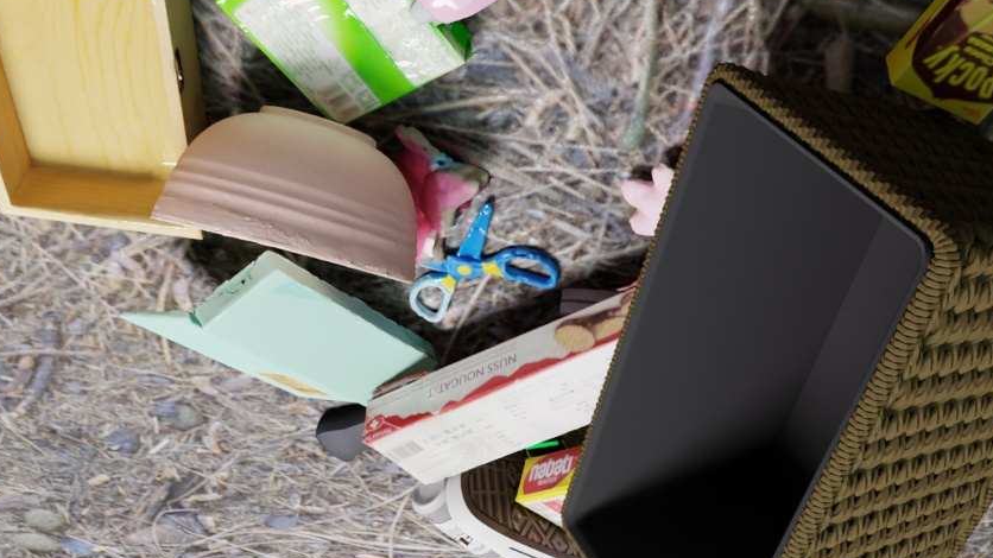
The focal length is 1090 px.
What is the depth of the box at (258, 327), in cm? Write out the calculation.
Opposite edges: (121, 315), (435, 365)
True span ≈ 22.0 cm
Span in the image = √((435 − 121)² + (365 − 315)²) = 318 px
Depth = focal length × true span ÷ span in the image = 1090 × 22.0 ÷ 318 = 75.4 cm
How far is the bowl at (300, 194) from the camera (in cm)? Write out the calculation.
Opposite edges: (162, 187), (416, 251)
True span ≈ 14.8 cm
Span in the image = √((416 − 162)² + (251 − 187)²) = 262 px
Depth = focal length × true span ÷ span in the image = 1090 × 14.8 ÷ 262 = 61.6 cm
